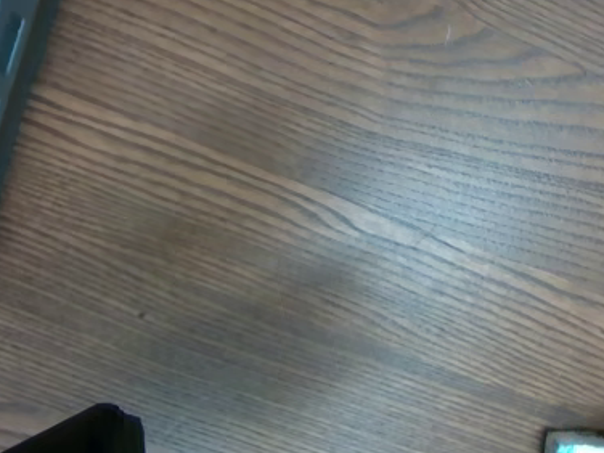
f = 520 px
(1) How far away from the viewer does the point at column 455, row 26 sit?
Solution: approx. 289 mm
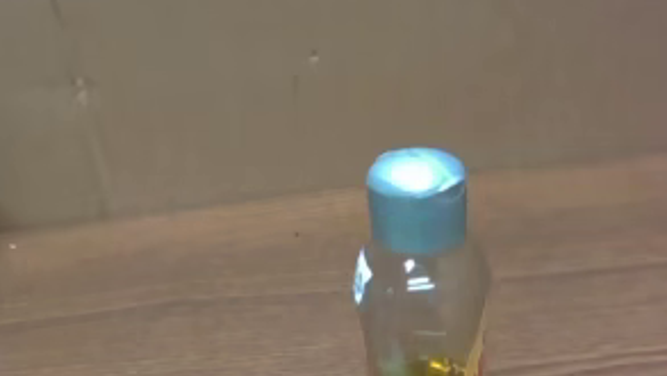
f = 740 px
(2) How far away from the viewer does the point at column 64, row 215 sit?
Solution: approx. 627 mm
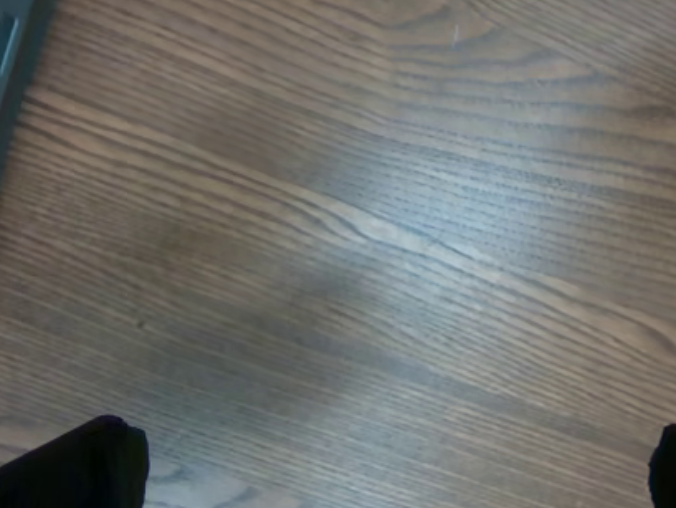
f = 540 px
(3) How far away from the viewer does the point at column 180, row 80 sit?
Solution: approx. 285 mm
